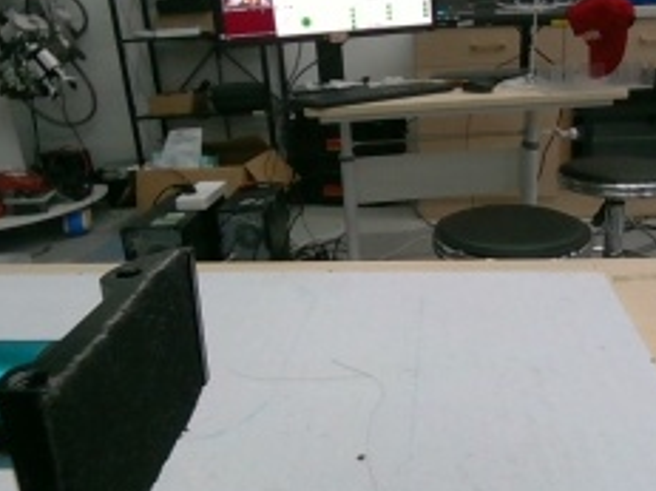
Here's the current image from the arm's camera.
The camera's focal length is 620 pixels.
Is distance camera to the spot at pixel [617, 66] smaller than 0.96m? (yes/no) no
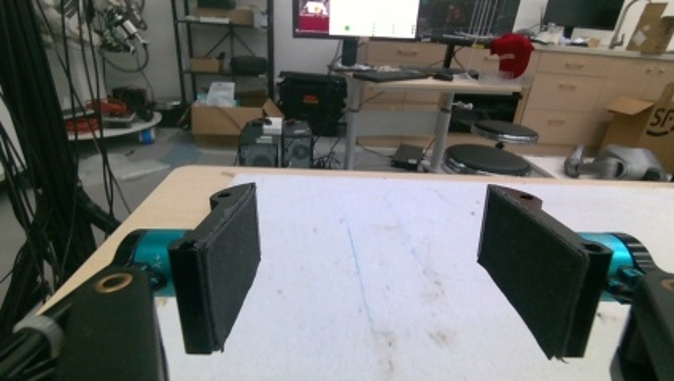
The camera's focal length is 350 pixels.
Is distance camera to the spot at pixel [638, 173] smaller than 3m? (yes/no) yes
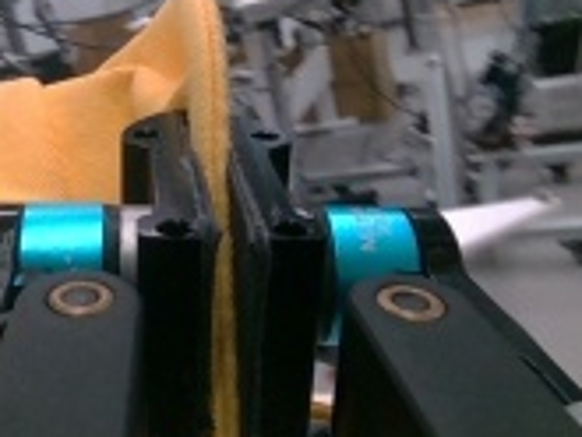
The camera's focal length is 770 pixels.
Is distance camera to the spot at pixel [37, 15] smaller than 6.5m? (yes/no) yes
